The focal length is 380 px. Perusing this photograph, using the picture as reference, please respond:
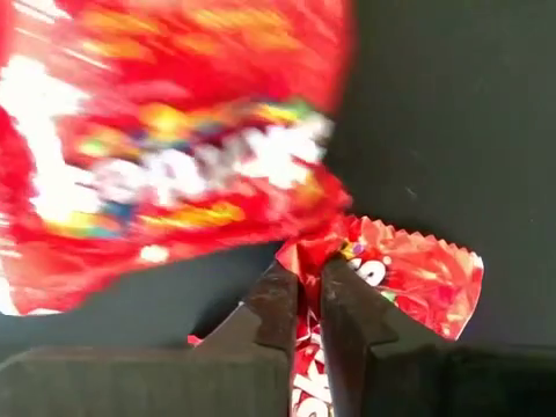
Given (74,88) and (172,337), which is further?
(172,337)

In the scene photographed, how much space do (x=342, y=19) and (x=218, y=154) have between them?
42mm

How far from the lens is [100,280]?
0.09 metres

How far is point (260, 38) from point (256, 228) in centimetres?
4.4

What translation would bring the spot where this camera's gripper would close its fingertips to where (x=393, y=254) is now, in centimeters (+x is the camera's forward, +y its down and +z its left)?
(-0.3, -0.7, -2.5)

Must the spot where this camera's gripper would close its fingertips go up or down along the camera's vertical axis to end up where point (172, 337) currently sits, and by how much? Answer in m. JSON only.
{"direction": "down", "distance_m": 0.020}

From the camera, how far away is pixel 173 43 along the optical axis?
80 mm

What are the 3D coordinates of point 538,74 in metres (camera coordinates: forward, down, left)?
(0.095, -0.034, -0.066)

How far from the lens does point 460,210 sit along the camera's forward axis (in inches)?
4.24

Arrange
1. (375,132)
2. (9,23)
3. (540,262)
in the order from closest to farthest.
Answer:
1. (9,23)
2. (375,132)
3. (540,262)

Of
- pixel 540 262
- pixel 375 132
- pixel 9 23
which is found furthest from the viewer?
pixel 540 262

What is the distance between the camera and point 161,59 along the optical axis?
0.08m

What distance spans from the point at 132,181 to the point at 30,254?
30mm

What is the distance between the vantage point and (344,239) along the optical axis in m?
0.10

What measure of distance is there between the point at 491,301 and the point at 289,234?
0.07 m

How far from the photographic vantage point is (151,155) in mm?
84

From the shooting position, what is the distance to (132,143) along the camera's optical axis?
0.08 m

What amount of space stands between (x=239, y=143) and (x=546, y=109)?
0.265ft

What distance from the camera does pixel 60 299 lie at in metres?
0.09

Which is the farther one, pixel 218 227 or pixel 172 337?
pixel 172 337

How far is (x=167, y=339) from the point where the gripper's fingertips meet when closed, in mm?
47

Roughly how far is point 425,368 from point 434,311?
76 millimetres

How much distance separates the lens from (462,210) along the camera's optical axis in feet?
0.35

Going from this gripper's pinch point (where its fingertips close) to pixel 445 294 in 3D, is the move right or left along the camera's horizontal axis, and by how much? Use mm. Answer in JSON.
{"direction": "right", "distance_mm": 41}

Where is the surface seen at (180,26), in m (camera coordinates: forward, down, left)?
(0.079, -0.039, 0.021)

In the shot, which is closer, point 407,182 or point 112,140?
point 112,140

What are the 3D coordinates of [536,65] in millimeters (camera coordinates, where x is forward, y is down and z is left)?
(94, -36, -65)
